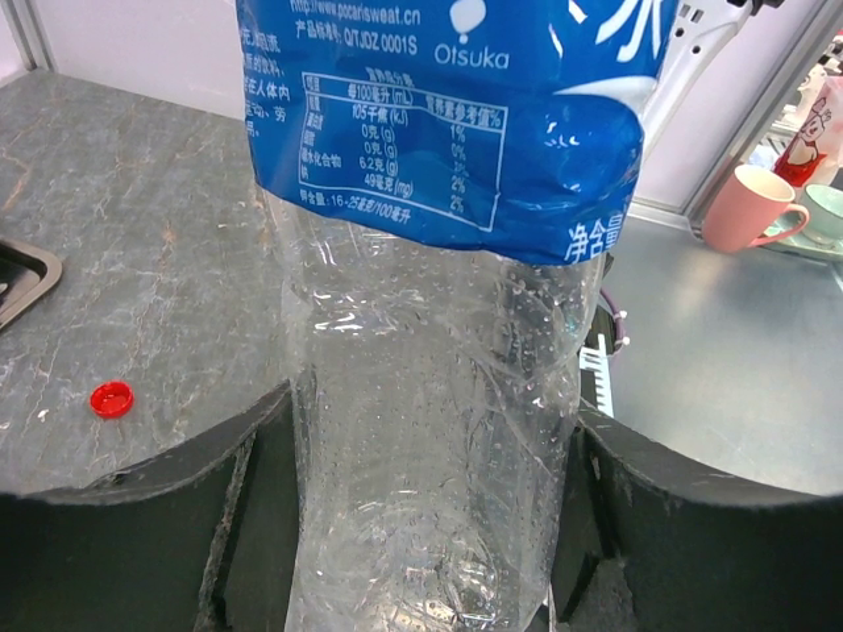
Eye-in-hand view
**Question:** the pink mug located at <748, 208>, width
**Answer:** I'd estimate 116 mm.

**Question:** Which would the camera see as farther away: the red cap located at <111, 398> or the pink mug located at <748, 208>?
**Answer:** The pink mug, I'd say.

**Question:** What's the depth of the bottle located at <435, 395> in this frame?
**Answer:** The depth is 100 mm.

